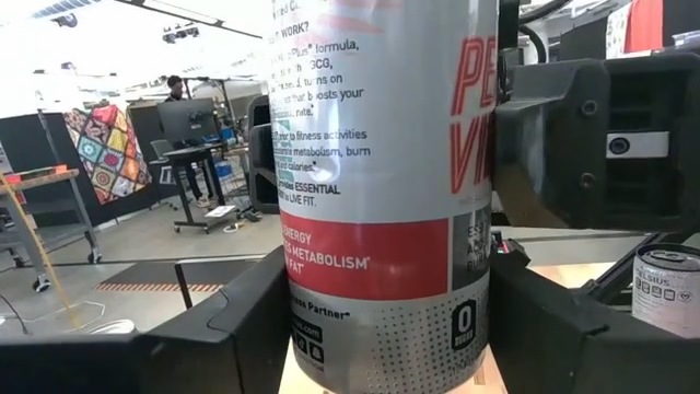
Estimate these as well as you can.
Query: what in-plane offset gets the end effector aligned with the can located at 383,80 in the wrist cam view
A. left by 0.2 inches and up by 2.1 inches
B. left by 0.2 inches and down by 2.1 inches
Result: A. left by 0.2 inches and up by 2.1 inches
